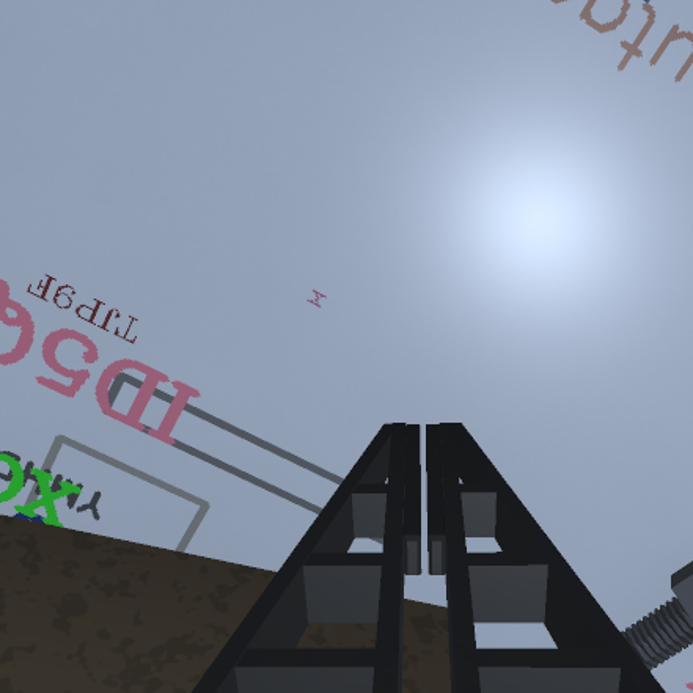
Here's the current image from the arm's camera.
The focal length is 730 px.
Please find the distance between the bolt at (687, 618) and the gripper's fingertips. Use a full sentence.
The separation between the fingertips and the bolt at (687, 618) measures 5.7 cm.
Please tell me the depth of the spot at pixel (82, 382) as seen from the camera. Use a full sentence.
The camera sees the spot at pixel (82, 382) at a depth of 11.8 cm.
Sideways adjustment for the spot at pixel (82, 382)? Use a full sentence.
The TCP must translate sideways to align with the spot at pixel (82, 382), by 5.6 cm to the left.
